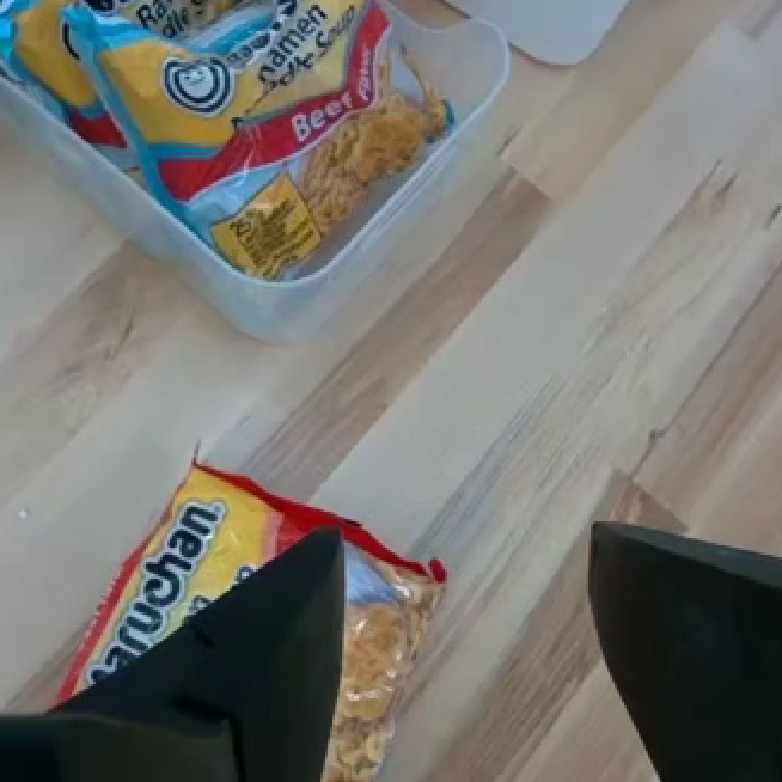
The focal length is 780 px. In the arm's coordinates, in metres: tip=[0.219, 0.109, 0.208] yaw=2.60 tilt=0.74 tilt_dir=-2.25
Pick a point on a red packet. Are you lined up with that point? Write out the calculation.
Red packet: at (371, 642)
Where the gripper would land, going straight down: (360, 671)
Error right in the picture ≈ 0.005 m
Error up in the picture ≈ 0.010 m
Picture right, in the arm's axes = (cos(yaw), sin(yaw)) = (cos(2.60), sin(2.60)) = (-0.857, 0.516)
Picture up, in the arm's axes = (-sin(yaw), cos(yaw)) = (-0.516, -0.857)
Move = error right * picture right + error up * picture up = 0.005 * (-0.857, 0.516) + 0.010 * (-0.516, -0.857) = (-0.009, -0.006) m
New position = tip + move = (0.219, 0.109) + (-0.009, -0.006) = (0.210, 0.103) m
Length of the move = sqrt((-0.009)^2 + (-0.006)^2) = 0.011 m
Lined up (within 0.02 m)? 0.011 < 0.02, so yes
